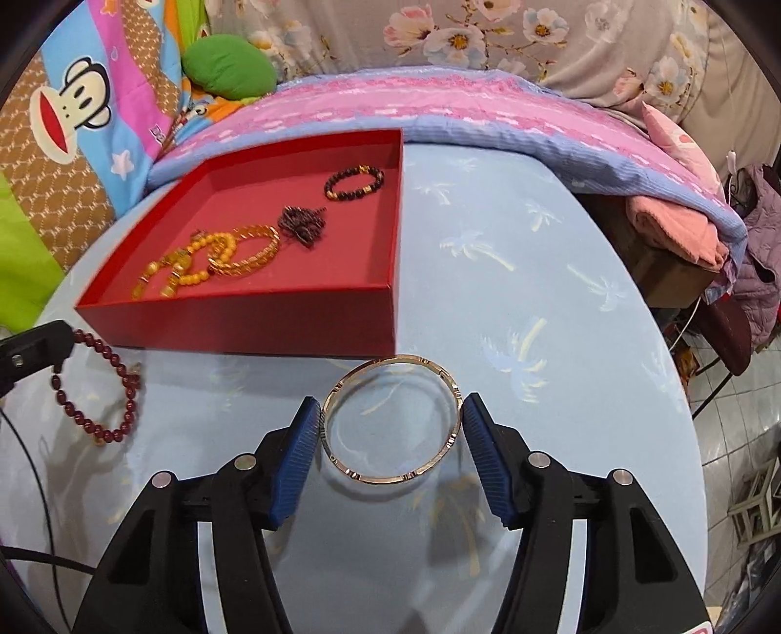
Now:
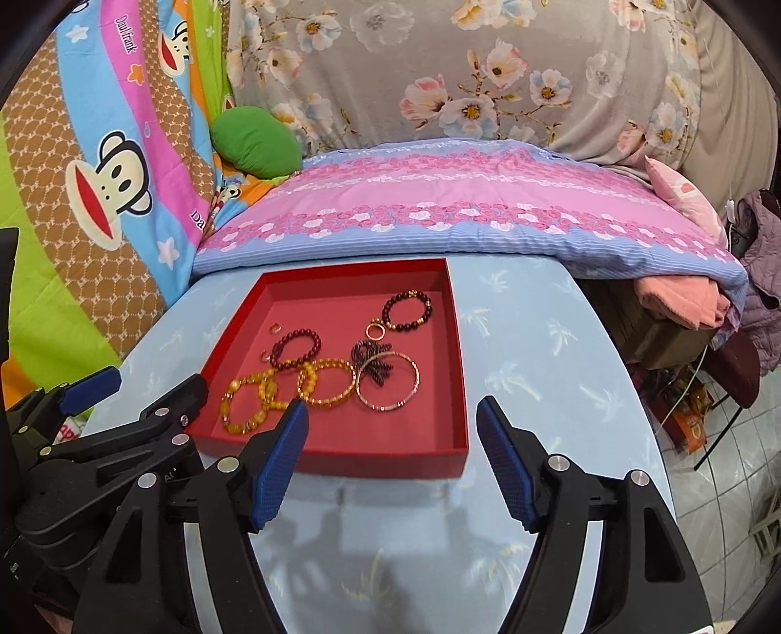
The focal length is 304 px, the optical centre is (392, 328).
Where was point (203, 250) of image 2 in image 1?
[160, 162]
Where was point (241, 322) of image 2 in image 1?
[171, 203]
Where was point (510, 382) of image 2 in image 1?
[473, 249]
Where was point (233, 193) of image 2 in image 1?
[199, 111]
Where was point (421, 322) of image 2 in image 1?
[368, 191]
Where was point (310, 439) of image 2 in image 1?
hidden
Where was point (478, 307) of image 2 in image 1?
[440, 182]
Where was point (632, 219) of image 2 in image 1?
[625, 146]
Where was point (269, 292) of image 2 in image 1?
[210, 179]
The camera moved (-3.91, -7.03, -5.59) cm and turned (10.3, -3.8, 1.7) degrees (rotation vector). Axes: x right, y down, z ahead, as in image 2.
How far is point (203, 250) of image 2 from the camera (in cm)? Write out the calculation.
Same point in image 1: (160, 162)
Lens distortion: too large to triangulate
Depth ≈ 51.9 cm
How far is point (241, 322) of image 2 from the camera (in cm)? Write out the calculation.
Same point in image 1: (171, 203)
Lens distortion: too large to triangulate
Depth ≈ 32.0 cm
